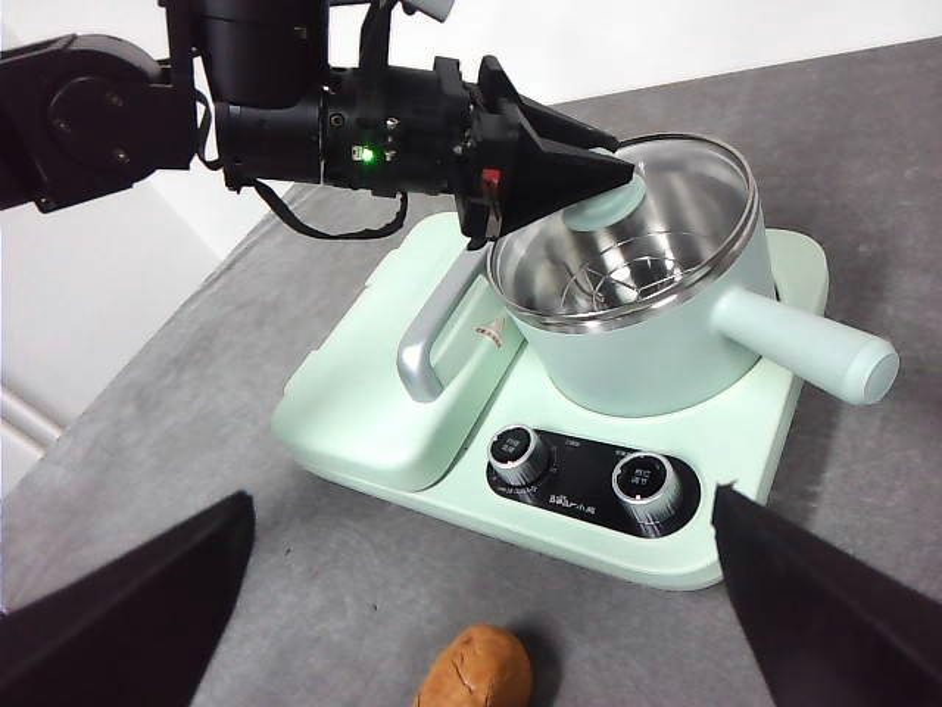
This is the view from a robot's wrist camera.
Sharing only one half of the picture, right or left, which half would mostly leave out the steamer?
Left.

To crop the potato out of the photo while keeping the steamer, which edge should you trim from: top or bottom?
Bottom.

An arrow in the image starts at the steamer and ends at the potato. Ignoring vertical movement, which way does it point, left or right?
Left.

